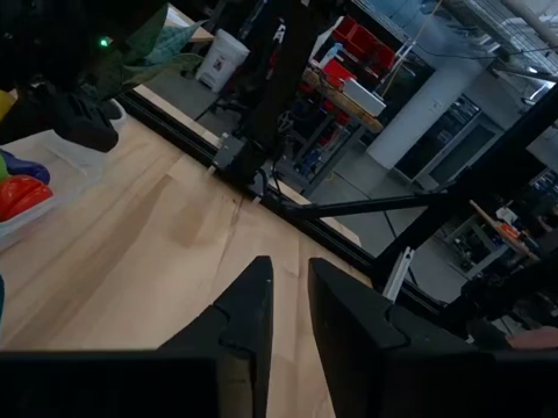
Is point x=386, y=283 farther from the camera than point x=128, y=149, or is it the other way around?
point x=386, y=283
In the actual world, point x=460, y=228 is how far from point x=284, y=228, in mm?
4716
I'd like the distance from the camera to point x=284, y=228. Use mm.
750
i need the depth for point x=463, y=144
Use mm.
5634
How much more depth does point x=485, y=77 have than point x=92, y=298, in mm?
5008
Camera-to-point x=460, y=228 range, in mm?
4872
